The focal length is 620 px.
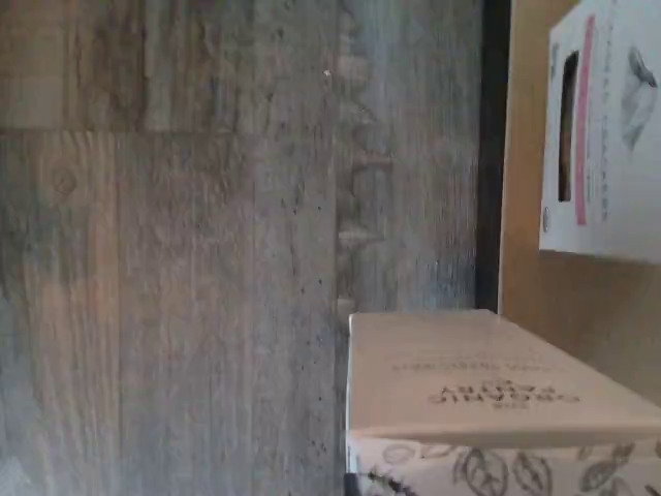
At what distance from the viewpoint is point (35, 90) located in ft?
1.334

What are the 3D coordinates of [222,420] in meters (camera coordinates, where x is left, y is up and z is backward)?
(0.079, -0.108, -0.422)

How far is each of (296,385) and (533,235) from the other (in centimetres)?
18.5

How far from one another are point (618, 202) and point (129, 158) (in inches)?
11.77

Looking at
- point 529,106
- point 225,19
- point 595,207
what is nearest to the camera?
point 595,207

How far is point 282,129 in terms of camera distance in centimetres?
41.2

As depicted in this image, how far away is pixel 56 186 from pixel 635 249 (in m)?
0.347

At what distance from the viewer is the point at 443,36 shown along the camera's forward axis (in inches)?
16.22

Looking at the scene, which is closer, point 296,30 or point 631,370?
point 631,370

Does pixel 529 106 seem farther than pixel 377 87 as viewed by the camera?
No

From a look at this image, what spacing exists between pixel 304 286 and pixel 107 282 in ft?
0.425

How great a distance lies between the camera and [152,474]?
1.388 feet

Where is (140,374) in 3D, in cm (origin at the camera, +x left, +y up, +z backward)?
(13.3, -7.7, -41.9)

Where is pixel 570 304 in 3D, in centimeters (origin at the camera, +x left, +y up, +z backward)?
(-13.0, -2.5, -35.2)

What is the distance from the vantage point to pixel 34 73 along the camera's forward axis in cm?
40.6

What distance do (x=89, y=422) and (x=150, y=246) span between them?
12.5 centimetres

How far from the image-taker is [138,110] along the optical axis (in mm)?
409

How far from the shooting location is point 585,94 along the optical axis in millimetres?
283

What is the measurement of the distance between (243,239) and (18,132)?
0.160 m

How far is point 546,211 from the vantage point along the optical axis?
1.105 ft

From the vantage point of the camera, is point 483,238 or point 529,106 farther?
point 483,238

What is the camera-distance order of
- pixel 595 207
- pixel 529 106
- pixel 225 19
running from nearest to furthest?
pixel 595 207 → pixel 529 106 → pixel 225 19

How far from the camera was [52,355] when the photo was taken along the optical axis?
0.417m
